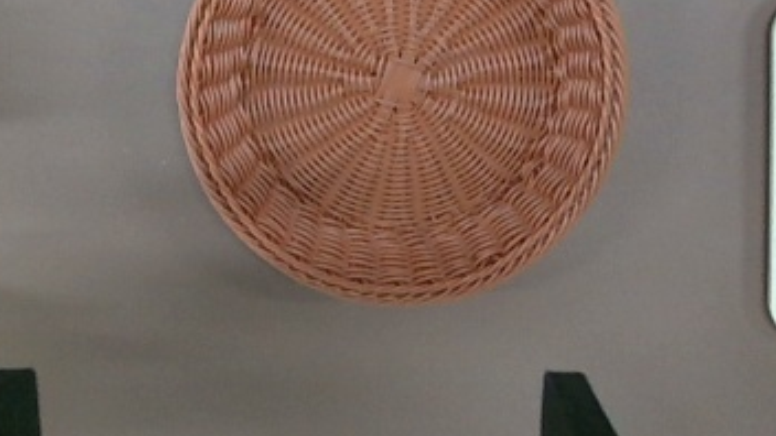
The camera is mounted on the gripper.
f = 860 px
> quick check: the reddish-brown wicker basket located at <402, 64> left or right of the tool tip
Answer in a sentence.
The side of the gripper that the reddish-brown wicker basket located at <402, 64> is on is the right.
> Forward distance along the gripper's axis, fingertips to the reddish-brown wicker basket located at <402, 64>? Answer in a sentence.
The approach depth from the fingertips to the reddish-brown wicker basket located at <402, 64> is about 44.5 centimeters.
